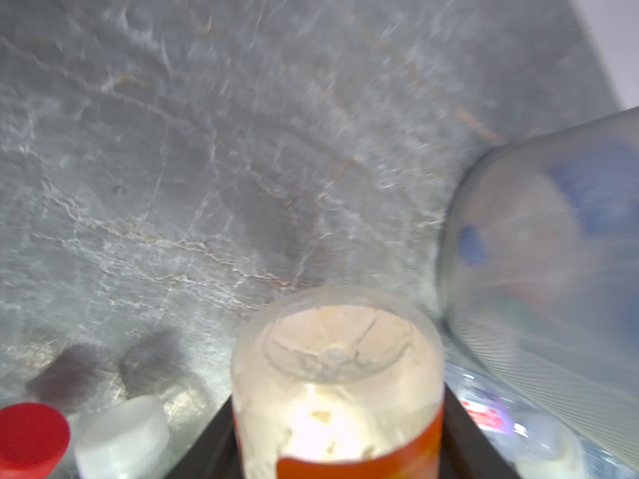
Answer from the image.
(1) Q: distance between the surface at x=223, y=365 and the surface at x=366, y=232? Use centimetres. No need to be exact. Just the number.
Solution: 13
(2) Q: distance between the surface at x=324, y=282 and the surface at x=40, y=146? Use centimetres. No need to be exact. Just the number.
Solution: 16
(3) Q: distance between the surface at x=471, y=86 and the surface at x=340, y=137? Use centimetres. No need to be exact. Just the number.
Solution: 14
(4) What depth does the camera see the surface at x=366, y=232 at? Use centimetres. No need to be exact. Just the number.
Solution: 20
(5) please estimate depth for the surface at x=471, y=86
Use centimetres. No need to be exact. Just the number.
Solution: 22
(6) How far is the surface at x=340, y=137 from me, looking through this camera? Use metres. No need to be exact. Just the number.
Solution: 0.19
